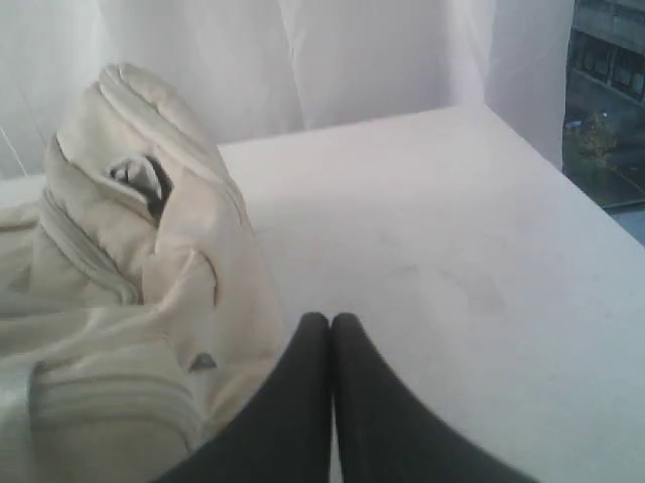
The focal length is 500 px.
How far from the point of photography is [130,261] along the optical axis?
277 mm

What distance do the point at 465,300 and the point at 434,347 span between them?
2.28 inches

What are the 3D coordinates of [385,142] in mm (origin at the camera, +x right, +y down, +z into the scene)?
(91, -111, 704)

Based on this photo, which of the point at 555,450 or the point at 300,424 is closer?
the point at 300,424

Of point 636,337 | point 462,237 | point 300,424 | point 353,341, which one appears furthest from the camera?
point 462,237

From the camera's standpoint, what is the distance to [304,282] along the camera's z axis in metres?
0.446

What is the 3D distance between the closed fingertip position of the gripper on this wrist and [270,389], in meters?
0.037

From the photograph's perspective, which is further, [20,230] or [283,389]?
[20,230]

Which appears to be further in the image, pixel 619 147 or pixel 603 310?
pixel 619 147

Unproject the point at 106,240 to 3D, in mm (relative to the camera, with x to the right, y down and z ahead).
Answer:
(-121, 12, 281)

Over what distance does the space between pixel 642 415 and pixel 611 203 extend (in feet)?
6.440

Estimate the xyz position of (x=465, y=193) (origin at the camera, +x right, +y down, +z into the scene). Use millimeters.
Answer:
(157, -29, 544)

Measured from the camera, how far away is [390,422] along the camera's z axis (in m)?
0.073

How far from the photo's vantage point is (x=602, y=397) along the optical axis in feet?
0.998

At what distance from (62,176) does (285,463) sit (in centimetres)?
29.2

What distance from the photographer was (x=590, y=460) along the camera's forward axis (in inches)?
10.73

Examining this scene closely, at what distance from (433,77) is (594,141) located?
1746 mm

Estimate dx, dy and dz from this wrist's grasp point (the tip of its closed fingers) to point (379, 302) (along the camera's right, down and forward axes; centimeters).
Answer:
(4.6, 3.4, 28.9)

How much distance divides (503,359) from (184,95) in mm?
634

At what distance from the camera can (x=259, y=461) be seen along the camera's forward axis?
63 millimetres

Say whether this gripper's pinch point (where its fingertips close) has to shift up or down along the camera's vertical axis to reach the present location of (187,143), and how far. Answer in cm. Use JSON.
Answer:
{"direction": "up", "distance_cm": 7.4}

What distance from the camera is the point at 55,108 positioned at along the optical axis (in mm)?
765

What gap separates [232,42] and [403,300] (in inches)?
20.99

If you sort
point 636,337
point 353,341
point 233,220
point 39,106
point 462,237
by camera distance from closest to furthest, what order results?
point 353,341 → point 233,220 → point 636,337 → point 462,237 → point 39,106

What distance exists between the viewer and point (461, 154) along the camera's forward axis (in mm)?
633

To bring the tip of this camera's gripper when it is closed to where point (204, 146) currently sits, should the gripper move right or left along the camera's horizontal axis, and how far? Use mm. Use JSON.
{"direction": "left", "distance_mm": 63}

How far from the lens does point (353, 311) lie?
0.403 meters
